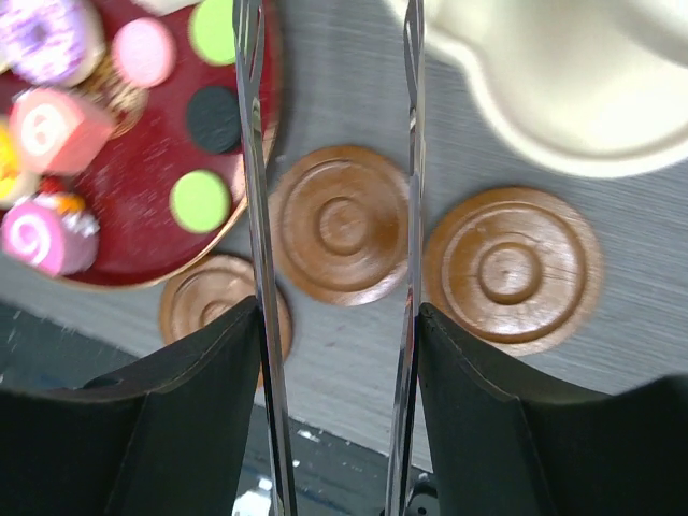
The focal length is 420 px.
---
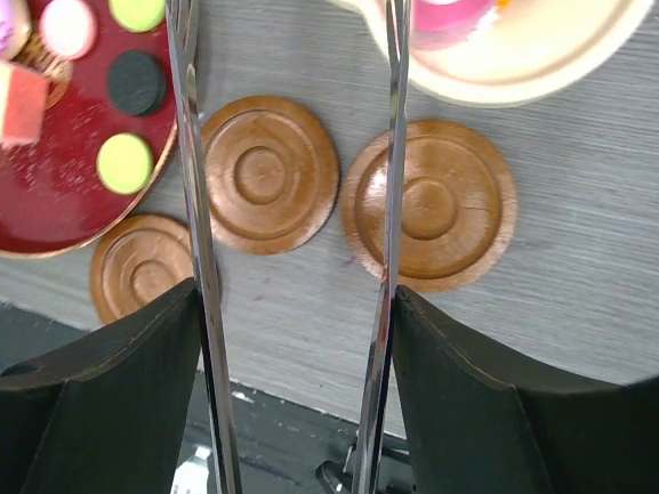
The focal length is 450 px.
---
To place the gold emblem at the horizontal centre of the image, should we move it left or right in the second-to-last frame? right
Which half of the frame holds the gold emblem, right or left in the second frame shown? left
